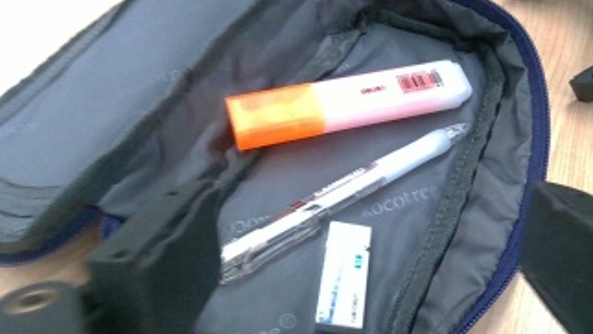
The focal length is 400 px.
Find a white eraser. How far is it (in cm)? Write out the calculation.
Pixel: (347, 253)
Opposite edges: (337, 333), (352, 225)
Apparent size = √((352 - 337)² + (333 - 225)²) = 109 px
True size ≈ 4.3 cm
Distance = focal length × true size / apparent size = 400 × 4.3 / 109 = 15.8 cm
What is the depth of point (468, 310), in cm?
13.8
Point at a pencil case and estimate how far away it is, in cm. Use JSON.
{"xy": [105, 131], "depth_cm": 15.7}
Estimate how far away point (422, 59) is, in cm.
22.5
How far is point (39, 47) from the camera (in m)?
0.23
